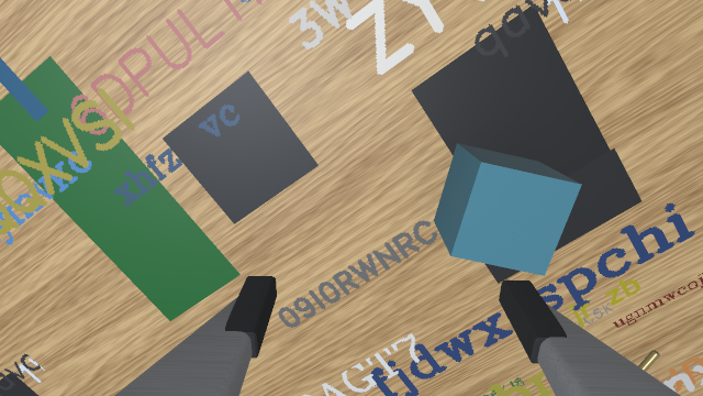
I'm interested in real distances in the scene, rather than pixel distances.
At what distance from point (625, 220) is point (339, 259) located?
142 mm

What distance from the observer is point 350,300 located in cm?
21.8

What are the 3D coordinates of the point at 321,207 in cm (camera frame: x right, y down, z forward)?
(-1.5, 0.5, 20.2)

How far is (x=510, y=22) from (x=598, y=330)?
166 millimetres

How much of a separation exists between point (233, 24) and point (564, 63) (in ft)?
0.475

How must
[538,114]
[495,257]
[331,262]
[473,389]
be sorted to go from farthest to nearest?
1. [473,389]
2. [331,262]
3. [538,114]
4. [495,257]

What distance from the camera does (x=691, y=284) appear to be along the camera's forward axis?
0.212m

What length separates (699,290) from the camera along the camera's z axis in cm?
21.3

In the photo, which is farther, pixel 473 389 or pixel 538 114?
pixel 473 389

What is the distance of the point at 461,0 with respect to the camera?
0.568 ft

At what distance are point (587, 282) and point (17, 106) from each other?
28.9 cm

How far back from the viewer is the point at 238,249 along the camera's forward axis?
0.689 feet

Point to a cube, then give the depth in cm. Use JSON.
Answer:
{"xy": [503, 209], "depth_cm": 15.9}

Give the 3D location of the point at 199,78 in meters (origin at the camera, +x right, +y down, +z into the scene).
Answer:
(-0.068, -0.053, 0.185)

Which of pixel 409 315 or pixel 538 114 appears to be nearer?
pixel 538 114

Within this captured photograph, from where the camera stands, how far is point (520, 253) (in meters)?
0.165

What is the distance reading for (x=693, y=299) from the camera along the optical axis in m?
0.215

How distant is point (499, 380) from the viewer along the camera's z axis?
23.2 centimetres
